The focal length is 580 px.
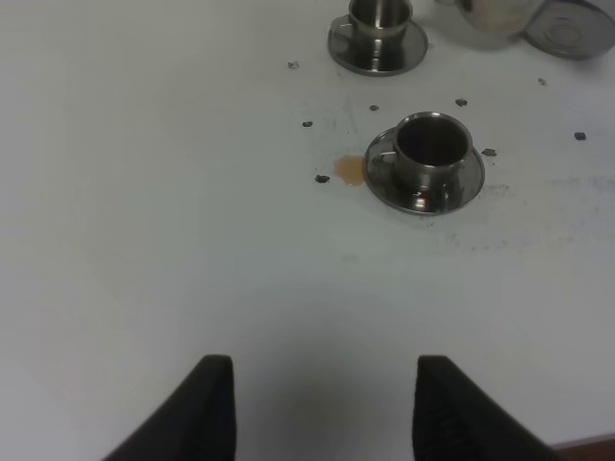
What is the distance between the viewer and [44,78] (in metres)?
0.510

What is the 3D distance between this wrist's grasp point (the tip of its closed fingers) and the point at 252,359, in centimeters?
25.1

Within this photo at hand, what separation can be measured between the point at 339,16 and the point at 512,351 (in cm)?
35.4

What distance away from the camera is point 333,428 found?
34.3cm

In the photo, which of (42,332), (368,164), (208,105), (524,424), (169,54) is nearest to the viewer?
(524,424)

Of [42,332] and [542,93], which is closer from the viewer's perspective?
[42,332]

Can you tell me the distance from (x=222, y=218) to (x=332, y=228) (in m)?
0.081

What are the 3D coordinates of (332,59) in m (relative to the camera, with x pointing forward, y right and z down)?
(0.538, 0.018, -0.161)

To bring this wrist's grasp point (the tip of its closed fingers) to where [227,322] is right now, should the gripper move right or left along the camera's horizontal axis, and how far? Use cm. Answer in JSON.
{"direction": "left", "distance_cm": 5.9}

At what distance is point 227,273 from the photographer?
40.2 centimetres

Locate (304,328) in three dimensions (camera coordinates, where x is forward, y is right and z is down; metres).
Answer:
(0.380, -0.006, 0.062)

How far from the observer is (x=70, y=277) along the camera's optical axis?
0.396m

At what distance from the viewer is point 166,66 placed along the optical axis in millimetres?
525

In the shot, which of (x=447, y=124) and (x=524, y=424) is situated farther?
(x=447, y=124)

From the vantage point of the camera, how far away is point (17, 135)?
1.544 feet

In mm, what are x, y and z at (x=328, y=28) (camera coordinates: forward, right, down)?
(565, 15, -198)

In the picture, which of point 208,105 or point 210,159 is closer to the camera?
point 210,159

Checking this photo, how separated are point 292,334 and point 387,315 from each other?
6.5cm

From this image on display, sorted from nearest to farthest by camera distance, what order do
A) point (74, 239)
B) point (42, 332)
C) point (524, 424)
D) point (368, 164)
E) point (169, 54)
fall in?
1. point (524, 424)
2. point (42, 332)
3. point (74, 239)
4. point (368, 164)
5. point (169, 54)

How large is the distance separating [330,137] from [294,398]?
0.726ft

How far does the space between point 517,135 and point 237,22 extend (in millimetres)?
282

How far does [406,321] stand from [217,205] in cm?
16.4

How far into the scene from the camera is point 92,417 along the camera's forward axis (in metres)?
0.343

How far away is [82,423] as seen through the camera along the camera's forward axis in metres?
0.341

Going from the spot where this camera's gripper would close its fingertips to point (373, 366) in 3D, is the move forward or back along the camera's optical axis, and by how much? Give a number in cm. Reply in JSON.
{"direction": "forward", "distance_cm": 24.2}

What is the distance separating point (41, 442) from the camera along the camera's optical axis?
0.334m

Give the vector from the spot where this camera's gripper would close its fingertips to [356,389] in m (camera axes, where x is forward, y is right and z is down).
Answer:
(0.233, 0.024, 0.065)
